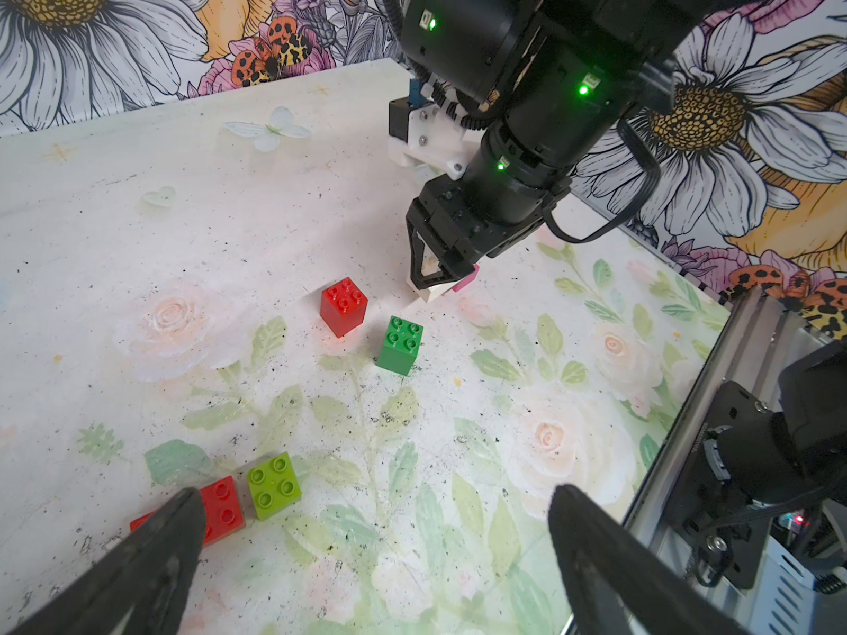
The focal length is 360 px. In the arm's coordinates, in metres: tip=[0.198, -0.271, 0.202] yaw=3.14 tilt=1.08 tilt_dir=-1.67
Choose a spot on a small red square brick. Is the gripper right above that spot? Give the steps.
Small red square brick: pixel (345, 302)
Where the gripper would land: (336, 547)
Offset right in the image ≈ -0.006 m (as if seen from straight overhead; perspective puts the point's pixel right of the landing spot)
Offset up in the image ≈ 0.174 m
Image right, in the arm's axes = (cos(yaw), sin(yaw)) = (cos(3.14), sin(3.14)) = (-1.000, 0.002)
Image up, in the arm's axes = (-sin(yaw), cos(yaw)) = (-0.002, -1.000)
Move = offset right · image right + offset up · image up = -0.006 · (-1.000, 0.002) + 0.174 · (-0.002, -1.000) = (0.006, -0.174) m
Target = tip + move = (0.198, -0.271) + (0.006, -0.174) = (0.204, -0.445) m
Length of the move = √(0.006² + (-0.174)²) = 0.174 m
Lined up (within 0.02 m)? 0.174 ≥ 0.02, so no
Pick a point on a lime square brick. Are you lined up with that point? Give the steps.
Lime square brick: pixel (274, 486)
Where the gripper would land: (336, 547)
Offset right in the image ≈ -0.047 m
Offset up in the image ≈ 0.033 m
Image right, in the arm's axes = (cos(yaw), sin(yaw)) = (cos(3.14), sin(3.14)) = (-1.000, 0.002)
Image up, in the arm's axes = (-sin(yaw), cos(yaw)) = (-0.002, -1.000)
Move = offset right · image right + offset up · image up = -0.047 · (-1.000, 0.002) + 0.033 · (-0.002, -1.000) = (0.047, -0.033) m
Target = tip + move = (0.198, -0.271) + (0.047, -0.033) = (0.245, -0.304) m
Length of the move = √(0.047² + (-0.033)²) = 0.057 m
Lined up (within 0.02 m)? 0.057 ≥ 0.02, so no
